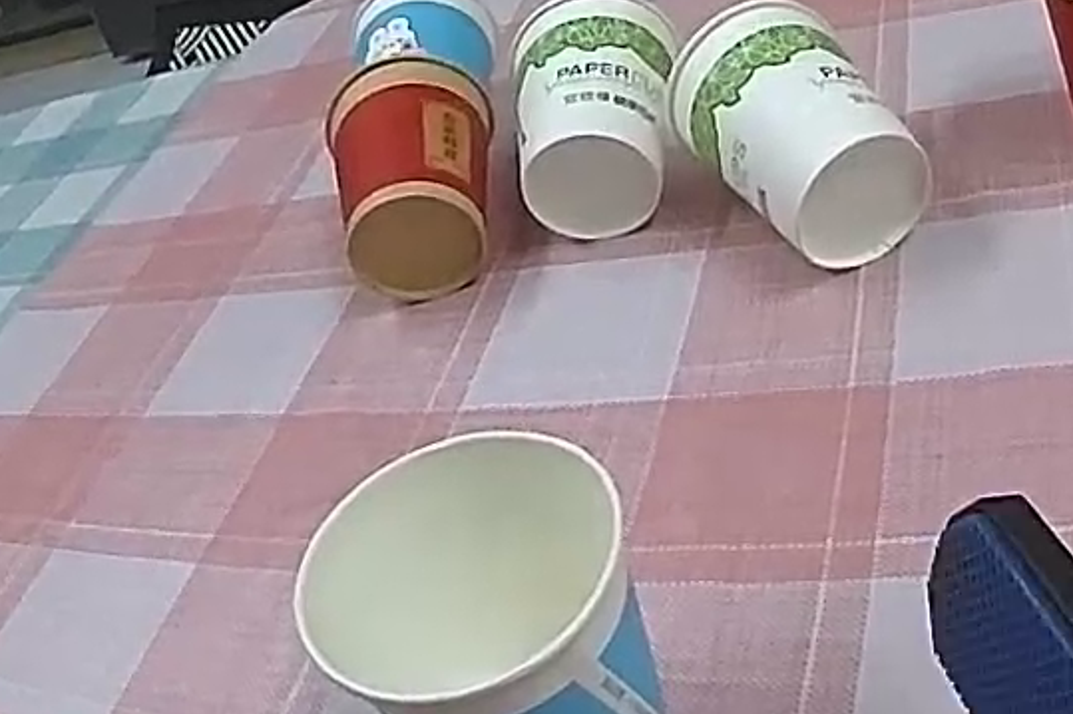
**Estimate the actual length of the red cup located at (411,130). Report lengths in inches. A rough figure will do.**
Probably 4 inches.

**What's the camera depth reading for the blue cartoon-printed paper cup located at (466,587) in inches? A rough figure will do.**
It's roughly 11 inches from the lens.

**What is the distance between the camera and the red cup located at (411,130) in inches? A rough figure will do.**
Roughly 19 inches.

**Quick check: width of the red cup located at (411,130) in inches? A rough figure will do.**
About 2 inches, judging by the image.

